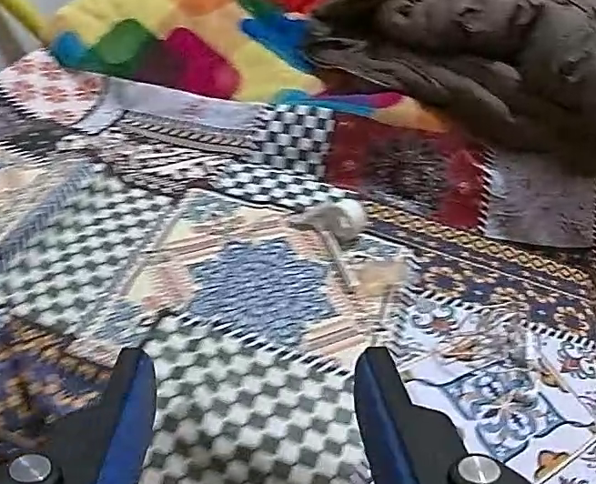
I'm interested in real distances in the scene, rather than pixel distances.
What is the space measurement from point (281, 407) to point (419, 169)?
0.387 meters

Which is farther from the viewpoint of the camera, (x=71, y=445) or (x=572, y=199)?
(x=572, y=199)

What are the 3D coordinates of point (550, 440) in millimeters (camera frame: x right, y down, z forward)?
(211, 165, 410)

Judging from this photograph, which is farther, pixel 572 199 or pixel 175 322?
pixel 572 199

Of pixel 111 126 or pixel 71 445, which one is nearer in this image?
pixel 71 445

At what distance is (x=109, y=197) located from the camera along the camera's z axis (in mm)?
561

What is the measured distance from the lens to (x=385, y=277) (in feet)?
1.732

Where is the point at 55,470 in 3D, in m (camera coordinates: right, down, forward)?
(-0.038, 0.037, 0.078)

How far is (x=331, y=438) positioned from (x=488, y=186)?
0.397 metres

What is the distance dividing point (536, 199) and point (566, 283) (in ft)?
0.421

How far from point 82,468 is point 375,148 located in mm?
641

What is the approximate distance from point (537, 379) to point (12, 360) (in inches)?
17.45

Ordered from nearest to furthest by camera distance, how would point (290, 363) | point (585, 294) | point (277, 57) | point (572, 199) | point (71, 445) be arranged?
point (71, 445) < point (290, 363) < point (585, 294) < point (572, 199) < point (277, 57)

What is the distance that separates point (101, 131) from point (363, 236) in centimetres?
40.4

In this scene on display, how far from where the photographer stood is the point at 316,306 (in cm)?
48.9

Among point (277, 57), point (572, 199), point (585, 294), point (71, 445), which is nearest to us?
point (71, 445)

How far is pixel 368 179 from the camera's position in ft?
2.296

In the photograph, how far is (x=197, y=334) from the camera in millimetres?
446

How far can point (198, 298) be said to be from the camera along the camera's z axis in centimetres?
47.5

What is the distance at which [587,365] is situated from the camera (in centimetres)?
47.6

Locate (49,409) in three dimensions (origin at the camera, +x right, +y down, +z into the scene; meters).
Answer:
(-0.183, 0.127, 0.374)

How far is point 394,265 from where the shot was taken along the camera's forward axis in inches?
21.34

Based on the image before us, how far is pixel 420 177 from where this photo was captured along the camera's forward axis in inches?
27.04
